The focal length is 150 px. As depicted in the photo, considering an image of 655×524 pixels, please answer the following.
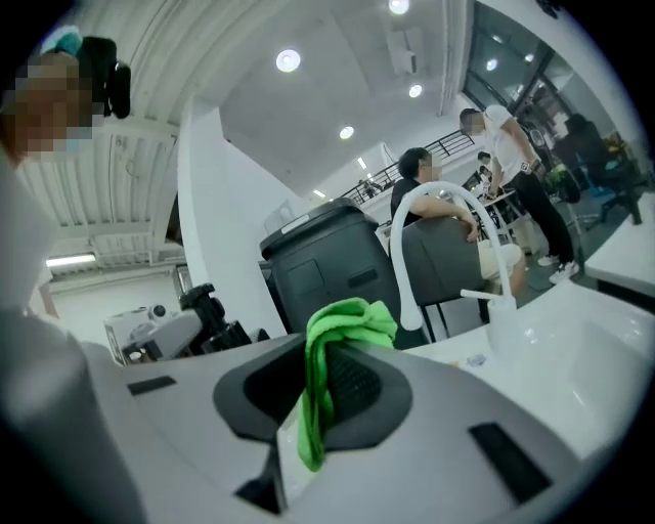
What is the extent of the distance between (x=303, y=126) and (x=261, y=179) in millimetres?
2622

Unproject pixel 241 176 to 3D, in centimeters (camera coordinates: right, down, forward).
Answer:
(-127.5, -138.3, 217.4)

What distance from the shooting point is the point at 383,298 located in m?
0.561

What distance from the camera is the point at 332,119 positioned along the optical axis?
354.3 centimetres

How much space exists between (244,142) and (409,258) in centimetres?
513.9

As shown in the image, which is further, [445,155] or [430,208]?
[445,155]

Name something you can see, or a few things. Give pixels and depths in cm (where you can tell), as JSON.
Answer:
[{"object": "soap dispenser", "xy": [501, 322]}, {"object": "faucet", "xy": [397, 249], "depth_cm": 18.9}, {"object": "green cloth", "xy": [353, 320], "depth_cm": 9.4}]

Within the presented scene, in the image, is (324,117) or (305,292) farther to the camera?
(324,117)

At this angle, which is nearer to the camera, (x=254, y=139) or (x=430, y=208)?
(x=430, y=208)

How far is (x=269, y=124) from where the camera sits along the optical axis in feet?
10.662

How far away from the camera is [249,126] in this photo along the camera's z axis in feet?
10.185

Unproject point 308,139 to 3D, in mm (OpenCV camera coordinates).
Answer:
(-337, -3770, 4052)

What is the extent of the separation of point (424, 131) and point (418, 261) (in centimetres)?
607.1

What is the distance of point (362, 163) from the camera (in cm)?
507.5

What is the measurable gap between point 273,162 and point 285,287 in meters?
5.302

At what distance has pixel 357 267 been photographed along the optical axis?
587mm

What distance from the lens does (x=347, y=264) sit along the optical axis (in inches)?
23.46

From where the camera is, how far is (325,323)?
0.307 feet
